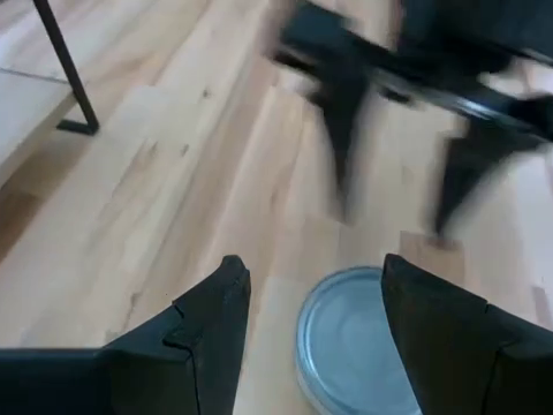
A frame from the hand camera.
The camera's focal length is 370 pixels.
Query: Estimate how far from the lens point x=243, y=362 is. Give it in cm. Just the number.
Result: 22
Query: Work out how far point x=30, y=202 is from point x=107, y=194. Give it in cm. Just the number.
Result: 6
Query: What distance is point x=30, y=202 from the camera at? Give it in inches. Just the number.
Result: 11
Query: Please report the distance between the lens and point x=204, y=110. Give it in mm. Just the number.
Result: 350
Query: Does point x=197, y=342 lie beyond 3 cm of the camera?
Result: yes
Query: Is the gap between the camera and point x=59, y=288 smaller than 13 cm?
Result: no
